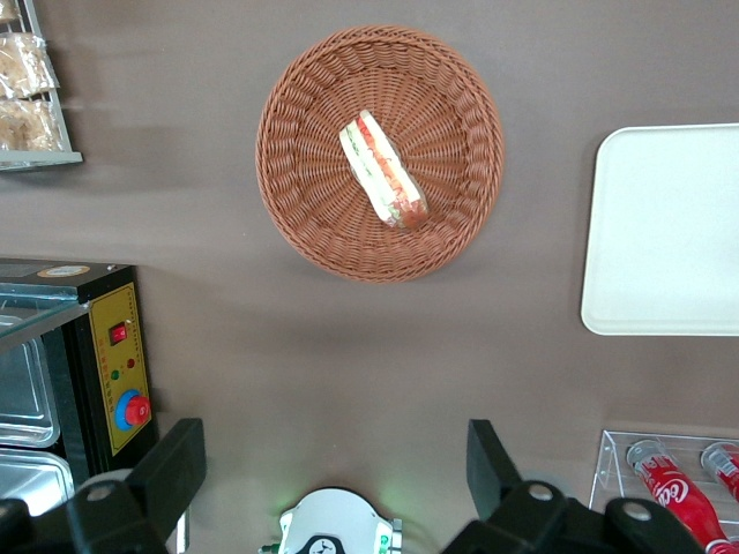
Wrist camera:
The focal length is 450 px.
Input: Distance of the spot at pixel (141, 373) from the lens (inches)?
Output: 26.8in
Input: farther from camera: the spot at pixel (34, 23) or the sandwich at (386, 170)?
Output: The spot at pixel (34, 23)
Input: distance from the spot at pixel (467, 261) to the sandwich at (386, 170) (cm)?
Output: 18.5cm
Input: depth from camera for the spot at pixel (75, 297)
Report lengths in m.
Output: 0.543m
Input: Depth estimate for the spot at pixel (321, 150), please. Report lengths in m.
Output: 0.570m
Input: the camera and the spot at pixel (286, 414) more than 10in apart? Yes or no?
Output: Yes
